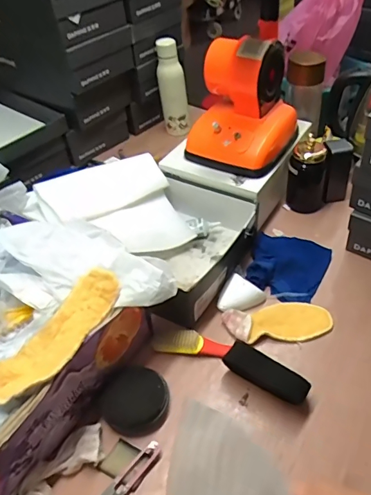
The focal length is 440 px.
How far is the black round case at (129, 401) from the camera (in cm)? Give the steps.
Edges: (98, 400), (170, 400)
Physical size ≈ 10.4 cm
Apparent size = 170 - 98 = 72 px
Depth = focal length * physical size / apparent size = 440 * 10.4 / 72 = 63.6 cm
